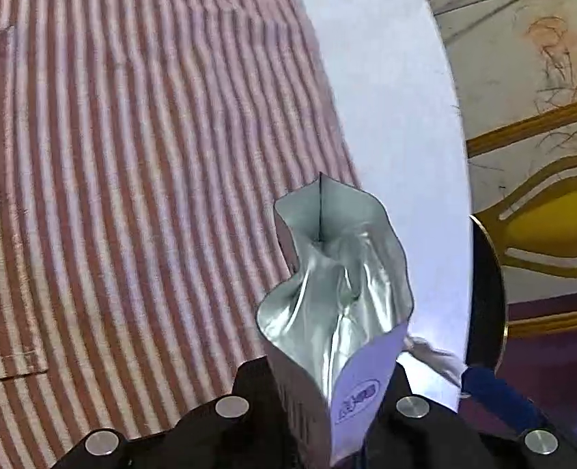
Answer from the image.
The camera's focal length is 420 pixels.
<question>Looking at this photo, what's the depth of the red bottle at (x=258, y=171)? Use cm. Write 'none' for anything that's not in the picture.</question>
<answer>none</answer>
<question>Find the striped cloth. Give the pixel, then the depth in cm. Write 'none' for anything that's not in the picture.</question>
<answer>(x=61, y=97), 15.2cm</answer>
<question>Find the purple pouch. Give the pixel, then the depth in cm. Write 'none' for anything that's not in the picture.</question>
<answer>(x=341, y=296), 6.7cm</answer>
